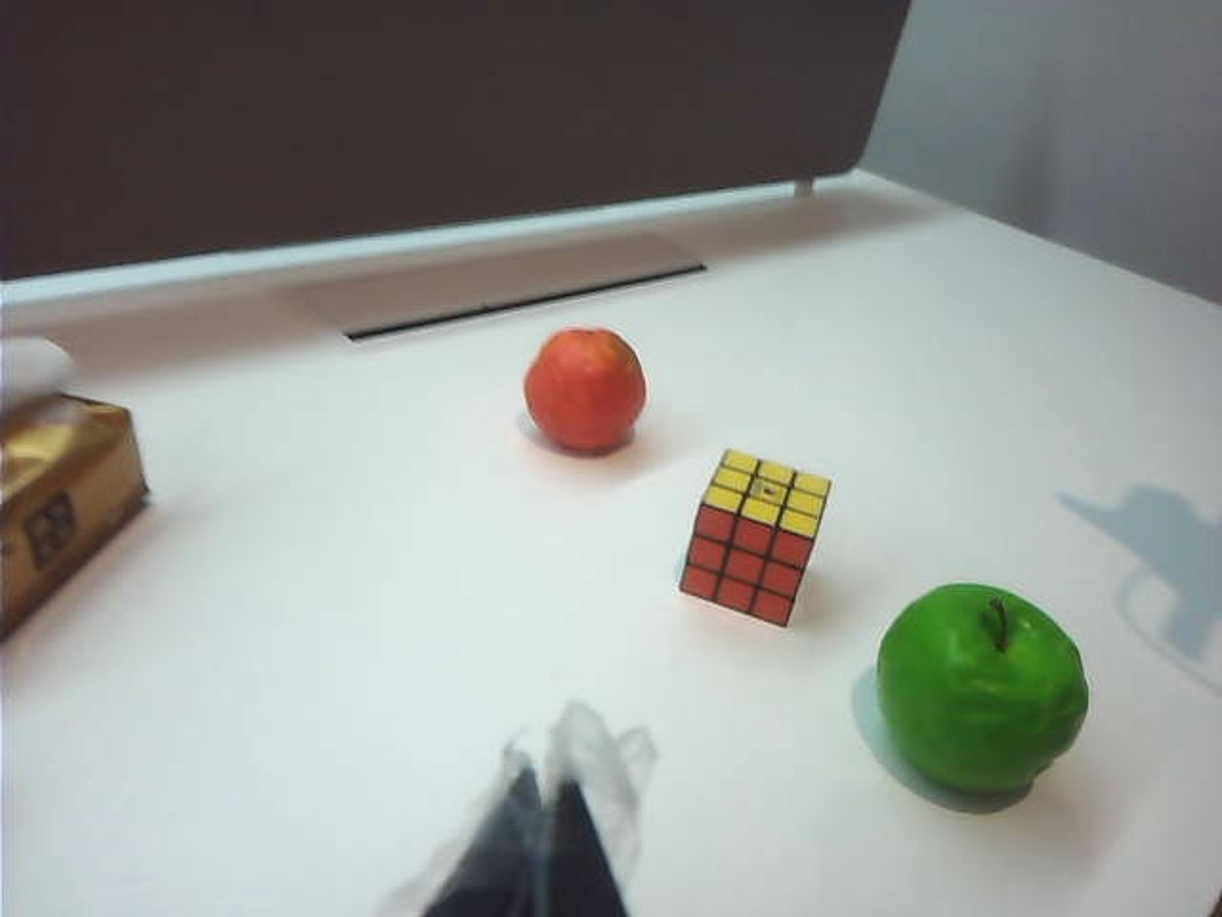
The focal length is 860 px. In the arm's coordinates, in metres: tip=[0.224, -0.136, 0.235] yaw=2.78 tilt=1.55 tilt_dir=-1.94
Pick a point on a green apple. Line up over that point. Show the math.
Green apple: at (984, 690)
Going straight down, the gripper lands: below the picture
Gap right in the picture ≈ 0.157 m
Gap up in the picture ≈ 0.179 m
Picture right, in the arm's axes = (cos(yaw), sin(yaw)) = (cos(2.78), sin(2.78)) = (-0.935, 0.354)
Picture up, in the arm's axes = (-sin(yaw), cos(yaw)) = (-0.354, -0.935)
Move = gap right · picture right + gap up · picture up = 0.157 · (-0.935, 0.354) + 0.179 · (-0.354, -0.935) = (-0.210, -0.112) m
Target = tip + move = (0.224, -0.136) + (-0.210, -0.112) = (0.014, -0.248) m
Length of the move = √((-0.210)² + (-0.112)²) = 0.238 m
Lined up to begin with (within 0.02 m)? 0.238 ≥ 0.02, so no
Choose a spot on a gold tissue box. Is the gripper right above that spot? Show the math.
Gold tissue box: at (58, 505)
Going straight down, the gripper lands: below the picture
Gap right in the picture ≈ -0.222 m
Gap up in the picture ≈ 0.245 m
Picture right, in the arm's axes = (cos(yaw), sin(yaw)) = (cos(2.78), sin(2.78)) = (-0.935, 0.354)
Picture up, in the arm's axes = (-sin(yaw), cos(yaw)) = (-0.354, -0.935)
Move = gap right · picture right + gap up · picture up = -0.222 · (-0.935, 0.354) + 0.245 · (-0.354, -0.935) = (0.121, -0.308) m
Target = tip + move = (0.224, -0.136) + (0.121, -0.308) = (0.345, -0.444) m
Length of the move = √(0.121² + (-0.308)²) = 0.331 m
Lined up (within 0.02 m)? 0.331 ≥ 0.02, so no
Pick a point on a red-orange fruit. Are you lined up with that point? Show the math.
Red-orange fruit: at (587, 388)
Going straight down, the gripper lands: below the picture
Gap right in the picture ≈ -0.004 m
Gap up in the picture ≈ 0.390 m
Picture right, in the arm's axes = (cos(yaw), sin(yaw)) = (cos(2.78), sin(2.78)) = (-0.935, 0.354)
Picture up, in the arm's axes = (-sin(yaw), cos(yaw)) = (-0.354, -0.935)
Move = gap right · picture right + gap up · picture up = -0.004 · (-0.935, 0.354) + 0.390 · (-0.354, -0.935) = (-0.134, -0.366) m
Target = tip + move = (0.224, -0.136) + (-0.134, -0.366) = (0.090, -0.502) m
Length of the move = √((-0.134)² + (-0.366)²) = 0.390 m
Lined up (within 0.02 m)? 0.390 ≥ 0.02, so no
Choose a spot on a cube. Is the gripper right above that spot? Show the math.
Cube: at (758, 537)
Going straight down, the gripper lands: below the picture
Gap right in the picture ≈ 0.083 m
Gap up in the picture ≈ 0.274 m
Picture right, in the arm's axes = (cos(yaw), sin(yaw)) = (cos(2.78), sin(2.78)) = (-0.935, 0.354)
Picture up, in the arm's axes = (-sin(yaw), cos(yaw)) = (-0.354, -0.935)
Move = gap right · picture right + gap up · picture up = 0.083 · (-0.935, 0.354) + 0.274 · (-0.354, -0.935) = (-0.175, -0.227) m
Target = tip + move = (0.224, -0.136) + (-0.175, -0.227) = (0.049, -0.363) m
Length of the move = √((-0.175)² + (-0.227)²) = 0.287 m
Lined up (within 0.02 m)? 0.287 ≥ 0.02, so no
